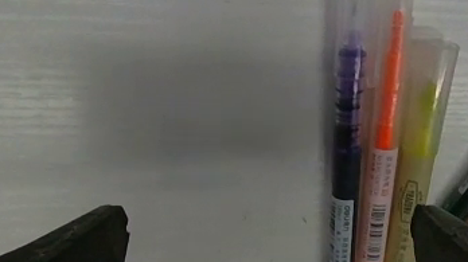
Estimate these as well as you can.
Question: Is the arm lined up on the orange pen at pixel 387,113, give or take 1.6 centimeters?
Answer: no

